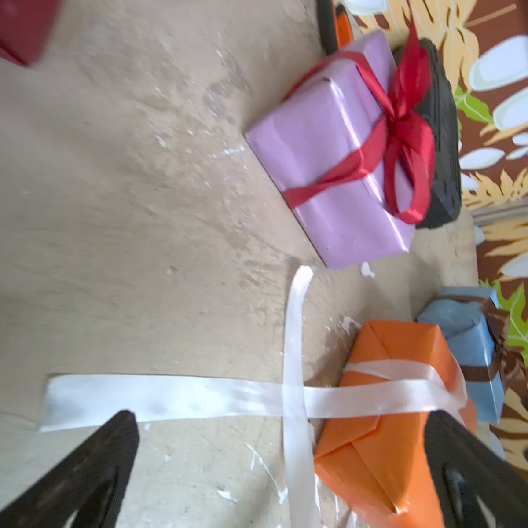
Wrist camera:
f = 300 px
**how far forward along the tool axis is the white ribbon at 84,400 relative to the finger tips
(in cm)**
~3.1 cm

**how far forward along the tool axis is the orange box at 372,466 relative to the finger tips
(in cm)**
~5.7 cm

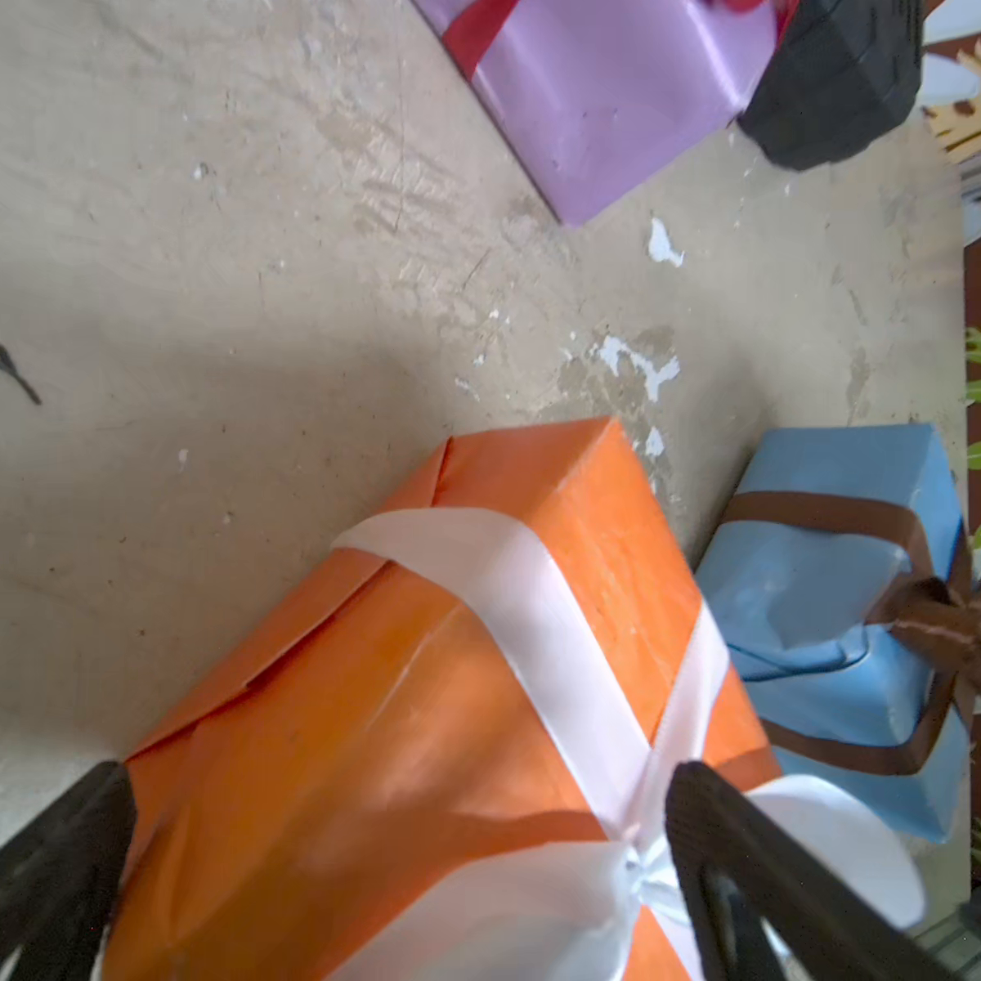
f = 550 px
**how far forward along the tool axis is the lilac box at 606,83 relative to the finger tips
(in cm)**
~16.3 cm

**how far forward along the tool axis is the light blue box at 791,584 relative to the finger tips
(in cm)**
~13.4 cm

